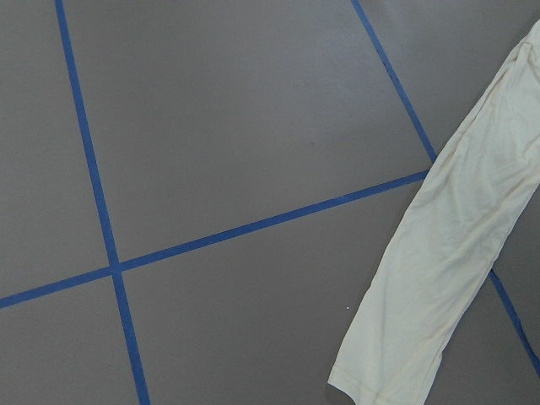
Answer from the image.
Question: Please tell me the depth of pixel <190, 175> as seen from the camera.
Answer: 46.1 cm

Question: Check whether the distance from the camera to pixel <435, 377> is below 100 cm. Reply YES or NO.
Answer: YES

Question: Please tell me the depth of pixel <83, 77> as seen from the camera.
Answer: 49.3 cm

